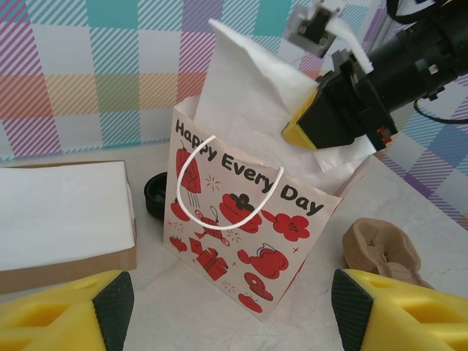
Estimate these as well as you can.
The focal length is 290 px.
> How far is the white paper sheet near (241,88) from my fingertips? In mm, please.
232 millimeters
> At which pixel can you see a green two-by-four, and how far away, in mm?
No green two-by-four in this image
